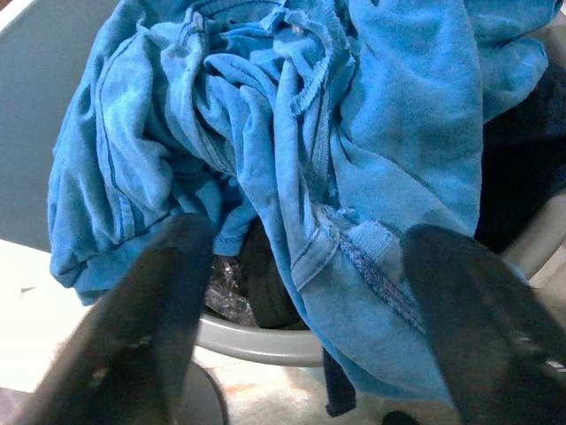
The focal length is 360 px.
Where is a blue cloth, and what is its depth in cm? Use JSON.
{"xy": [327, 119], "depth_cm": 14.0}
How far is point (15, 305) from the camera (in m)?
0.932
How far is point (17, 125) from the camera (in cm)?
27.5
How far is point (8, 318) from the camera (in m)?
0.919
